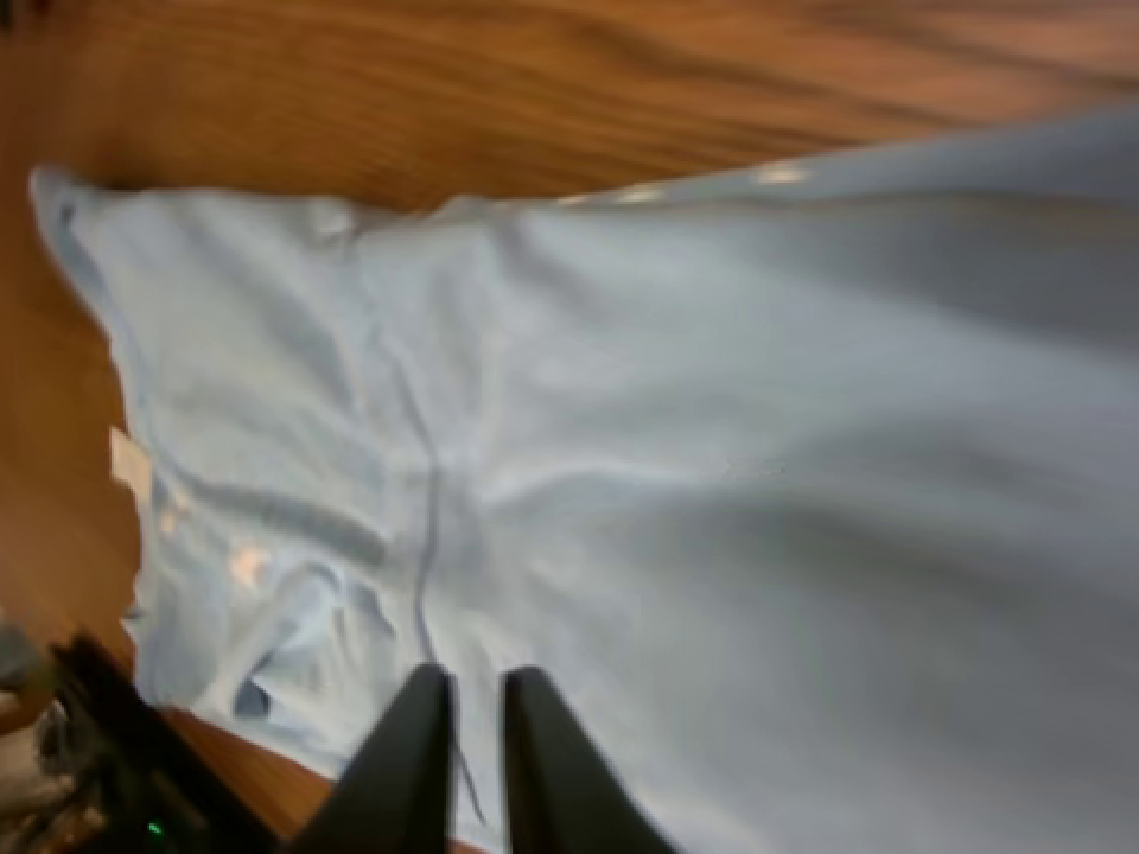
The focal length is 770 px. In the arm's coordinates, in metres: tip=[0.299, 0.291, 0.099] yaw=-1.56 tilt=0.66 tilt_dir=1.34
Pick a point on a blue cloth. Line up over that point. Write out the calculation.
Blue cloth: at (753, 442)
Spot straight below the gripper: (759, 474)
Offset right in the picture ≈ -0.002 m
Offset up in the picture ≈ 0.007 m
Picture right, in the arm's axes = (cos(yaw), sin(yaw)) = (cos(-1.56), sin(-1.56)) = (0.011, -1.000)
Picture up, in the arm's axes = (-sin(yaw), cos(yaw)) = (1.000, 0.011)
Move = offset right × picture right + offset up × picture up = -0.002 × (0.011, -1.000) + 0.007 × (1.000, 0.011) = (0.007, 0.002) m
Goal = tip + move = (0.299, 0.291) + (0.007, 0.002) = (0.306, 0.293) m
Length of the move = √(0.007² + 0.002²) = 0.007 m
Lined up before the move (within 0.02 m)? 0.007 < 0.02, so yes
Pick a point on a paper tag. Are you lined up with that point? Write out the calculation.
Paper tag: at (131, 461)
Spot straight below the gripper: (759, 474)
Offset right in the picture ≈ -0.297 m
Offset up in the picture ≈ -0.061 m
Picture right, in the arm's axes = (cos(yaw), sin(yaw)) = (cos(-1.56), sin(-1.56)) = (0.011, -1.000)
Picture up, in the arm's axes = (-sin(yaw), cos(yaw)) = (1.000, 0.011)
Move = offset right × picture right + offset up × picture up = -0.297 × (0.011, -1.000) + (-0.061) × (1.000, 0.011) = (-0.064, 0.296) m
Goal = tip + move = (0.299, 0.291) + (-0.064, 0.296) = (0.235, 0.587) m
Length of the move = √((-0.064)² + 0.296²) = 0.303 m
Lined up (within 0.02 m)? 0.303 ≥ 0.02, so no
